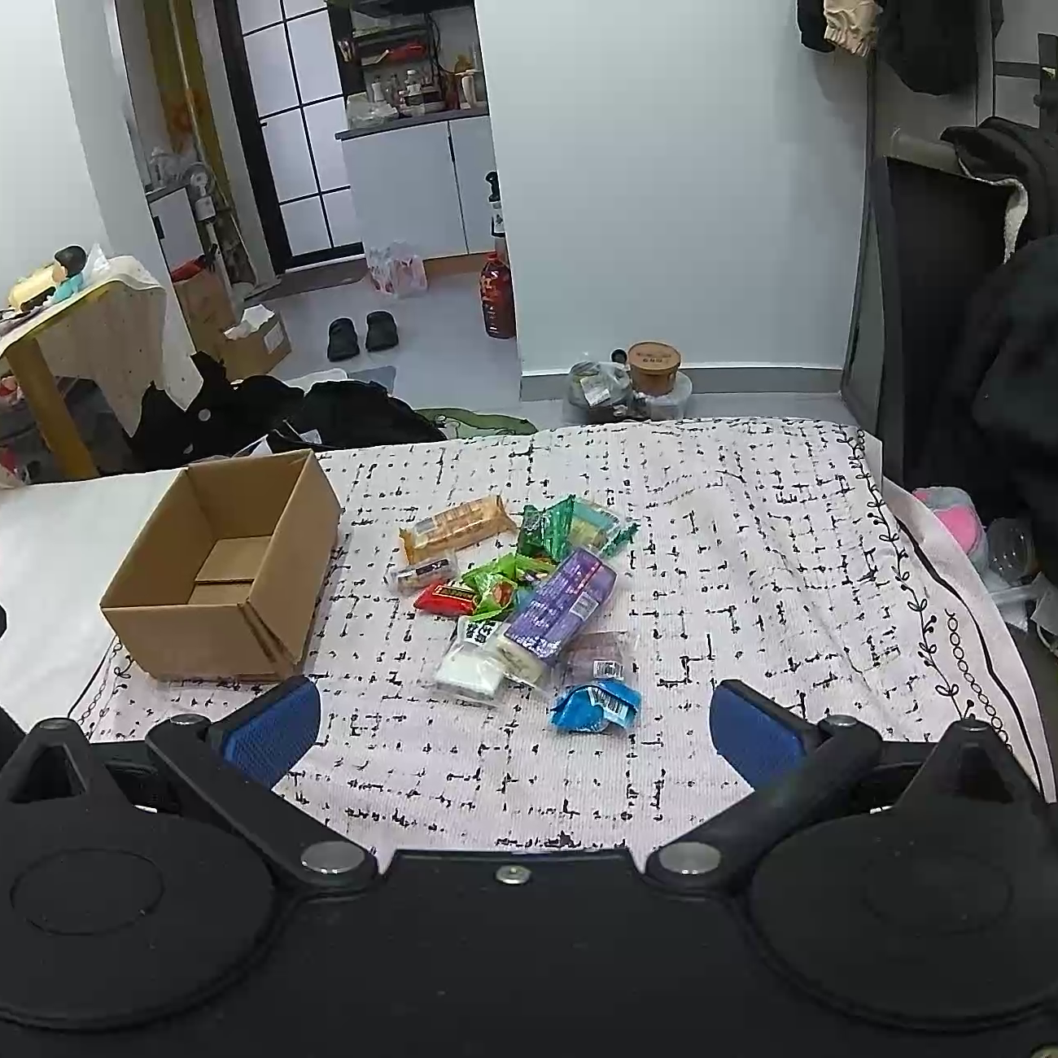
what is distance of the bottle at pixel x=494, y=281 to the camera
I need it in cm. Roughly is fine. 180 centimetres
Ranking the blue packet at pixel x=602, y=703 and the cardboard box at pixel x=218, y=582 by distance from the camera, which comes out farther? the cardboard box
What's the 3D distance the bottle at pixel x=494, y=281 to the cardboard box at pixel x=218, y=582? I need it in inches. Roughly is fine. 60 inches
